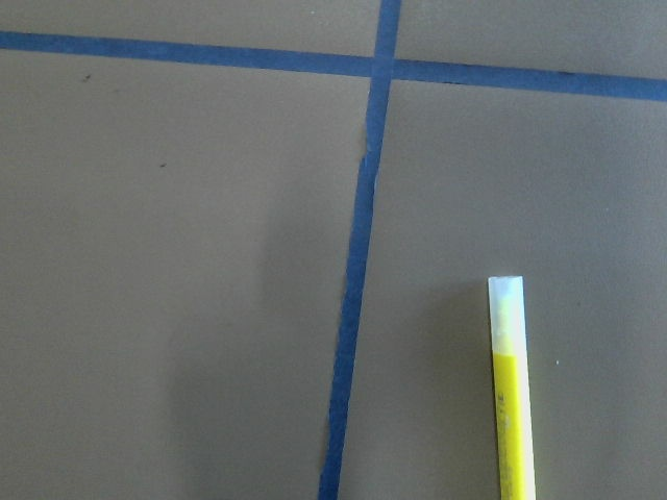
At what distance from the camera does pixel (x=342, y=170) appear?
A) 69.6 centimeters B) 24.6 centimeters C) 41.4 centimeters
B) 24.6 centimeters
Let me check the distance from the yellow pen @ (x=510, y=396) to pixel (x=99, y=270).
A) 22.2 centimeters B) 10.6 centimeters
A) 22.2 centimeters
What's the range from the camera to pixel (x=100, y=244)?
A) 26.2 centimeters B) 67.8 centimeters C) 42.1 centimeters D) 16.2 centimeters
A) 26.2 centimeters
distance camera the yellow pen @ (x=510, y=396)
A) 15.9 centimeters B) 23.0 centimeters
B) 23.0 centimeters
Could you estimate how far pixel (x=106, y=434) is from the camera?
A) 14.6 centimeters B) 26.2 centimeters
B) 26.2 centimeters
